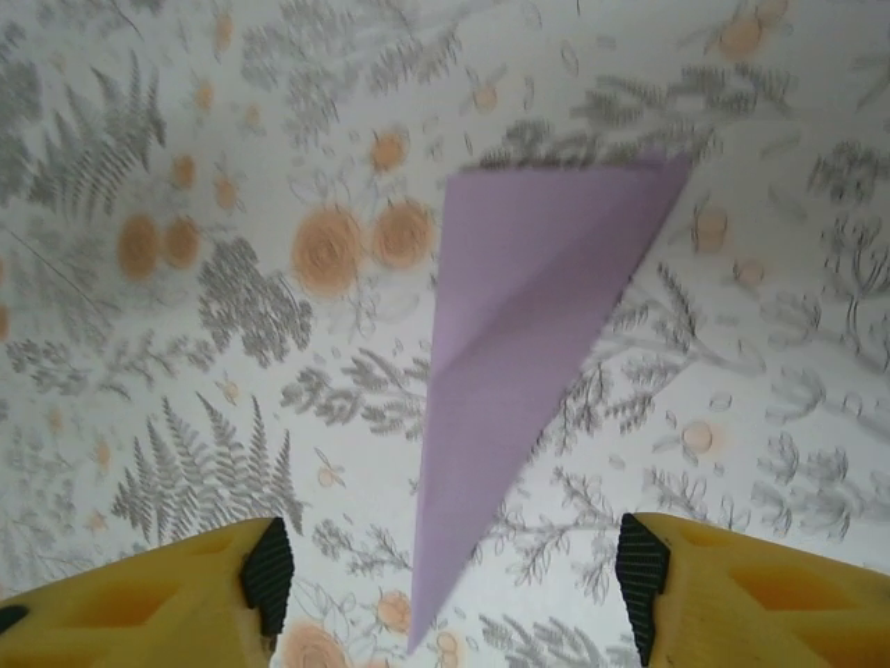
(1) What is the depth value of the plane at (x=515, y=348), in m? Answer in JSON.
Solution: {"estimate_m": 0.208}
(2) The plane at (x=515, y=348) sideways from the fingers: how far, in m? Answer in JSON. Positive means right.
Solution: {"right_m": 0.025}
